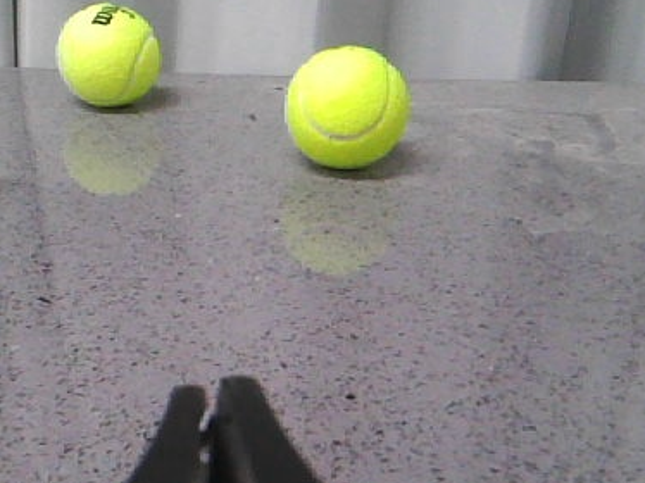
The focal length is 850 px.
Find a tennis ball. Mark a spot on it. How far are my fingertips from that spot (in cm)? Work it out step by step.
Where the fingertips would meet: pixel (235, 446), depth ≈ 11.7 cm
Tennis ball: pixel (347, 107), depth ≈ 44.3 cm
Forward = object depth - fingertip depth = 44.3 - 11.7 = 32.6 cm
Right of the fingertips ≈ 6.7 cm
Down from the fingertips ≈ -8.7 cm
Distance = √(forward² + right² + down²) = √(32.6² + 6.7² + (-8.7)²) = 34.4 cm
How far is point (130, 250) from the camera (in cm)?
37.0
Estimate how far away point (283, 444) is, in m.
0.094
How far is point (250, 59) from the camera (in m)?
0.678
